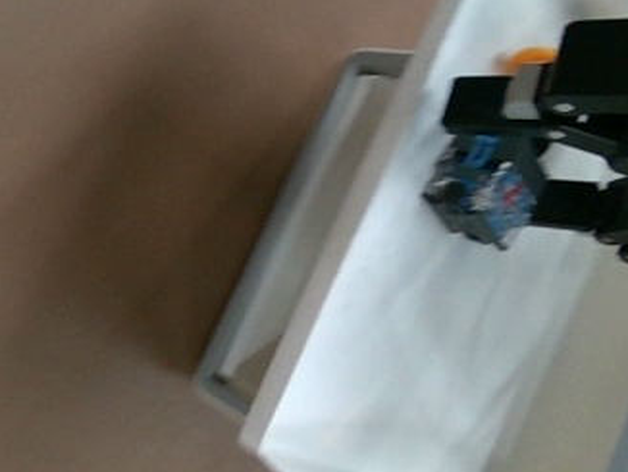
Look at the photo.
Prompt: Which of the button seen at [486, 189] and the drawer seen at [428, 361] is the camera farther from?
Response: The drawer

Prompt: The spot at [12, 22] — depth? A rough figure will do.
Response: 37cm

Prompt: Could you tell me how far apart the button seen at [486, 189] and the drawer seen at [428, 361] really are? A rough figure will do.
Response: 10cm

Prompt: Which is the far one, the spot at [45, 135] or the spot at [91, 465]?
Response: The spot at [91, 465]

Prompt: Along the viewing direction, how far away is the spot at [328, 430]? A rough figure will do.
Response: 32cm

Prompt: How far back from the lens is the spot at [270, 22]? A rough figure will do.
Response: 51cm

